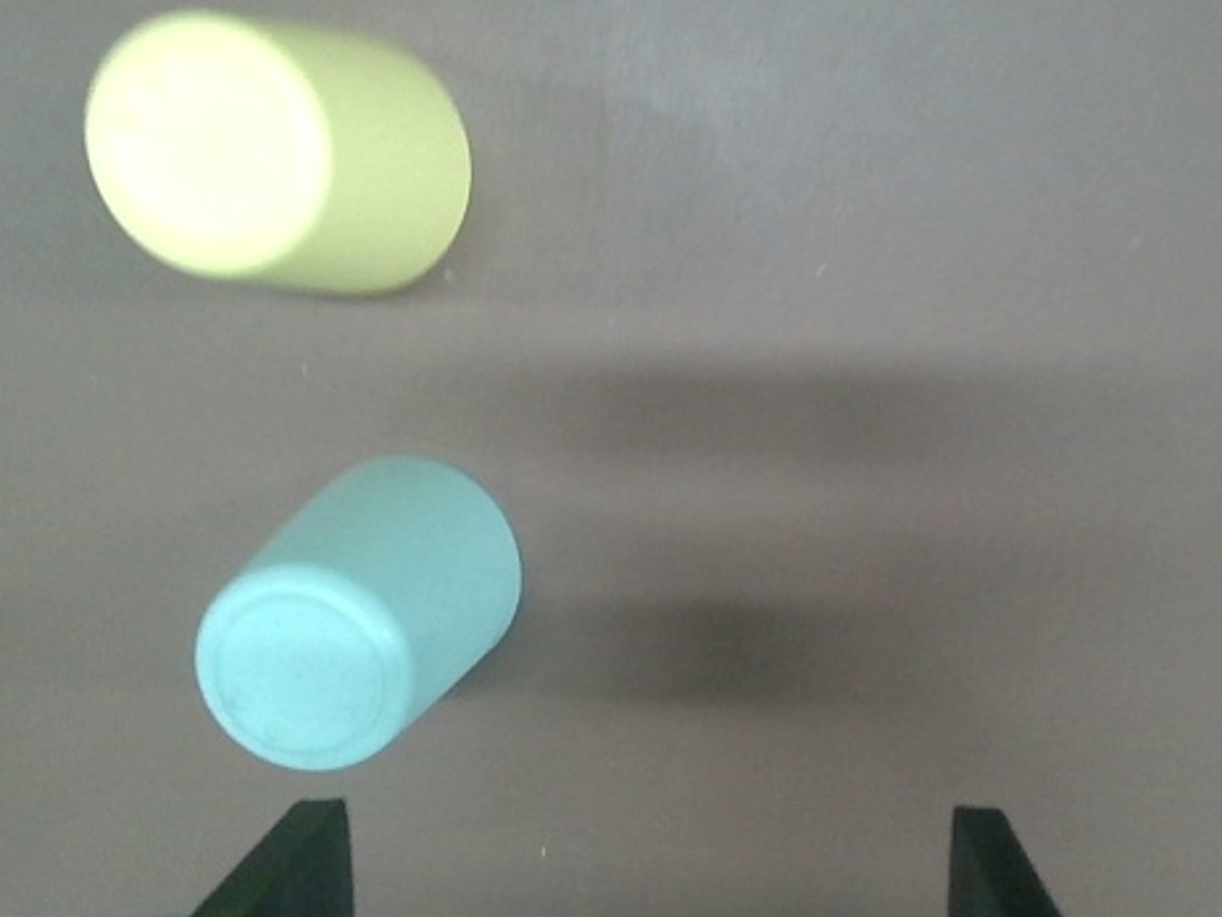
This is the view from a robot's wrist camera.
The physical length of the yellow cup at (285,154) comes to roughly 9.9 centimetres.
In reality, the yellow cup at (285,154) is 6.1 centimetres wide.
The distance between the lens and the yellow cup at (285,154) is 22.6 centimetres.
